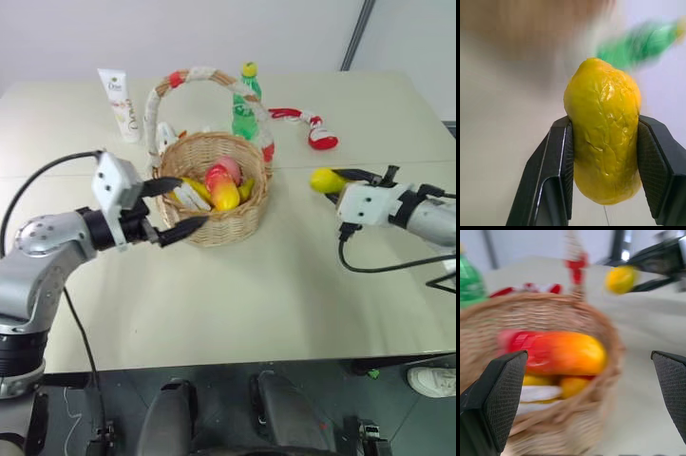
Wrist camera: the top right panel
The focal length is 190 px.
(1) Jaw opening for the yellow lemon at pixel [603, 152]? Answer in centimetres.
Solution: 2.8 centimetres.
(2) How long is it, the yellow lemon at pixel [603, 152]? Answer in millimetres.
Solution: 69 millimetres.
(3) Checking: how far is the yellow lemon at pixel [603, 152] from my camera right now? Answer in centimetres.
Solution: 7.7 centimetres.
